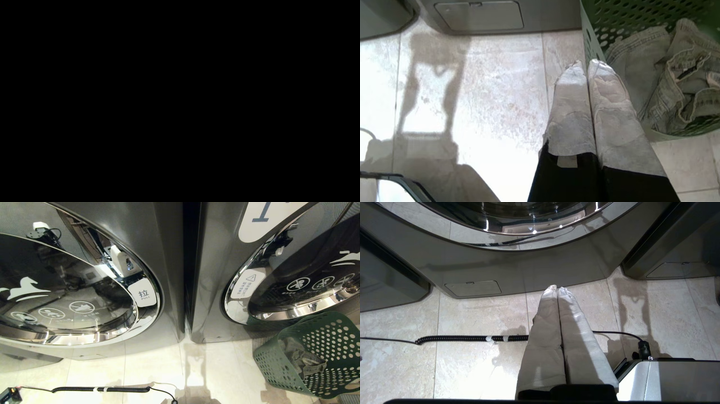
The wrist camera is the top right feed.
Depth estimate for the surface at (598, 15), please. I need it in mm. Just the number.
525
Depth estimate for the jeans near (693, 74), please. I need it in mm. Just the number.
590
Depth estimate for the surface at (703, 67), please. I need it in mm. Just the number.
591
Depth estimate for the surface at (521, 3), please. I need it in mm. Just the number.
580
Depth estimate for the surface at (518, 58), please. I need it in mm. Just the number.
696
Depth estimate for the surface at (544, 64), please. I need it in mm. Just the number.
687
